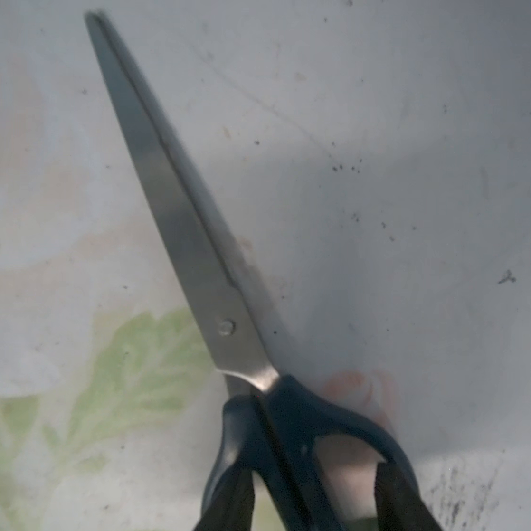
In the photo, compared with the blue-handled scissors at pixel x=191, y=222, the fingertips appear lower.
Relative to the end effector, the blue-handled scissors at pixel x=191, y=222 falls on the left.
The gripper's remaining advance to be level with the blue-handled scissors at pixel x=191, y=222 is 0.028 meters.
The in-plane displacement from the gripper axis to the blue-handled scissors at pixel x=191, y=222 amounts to 0.034 meters to the left and 0.065 meters up.
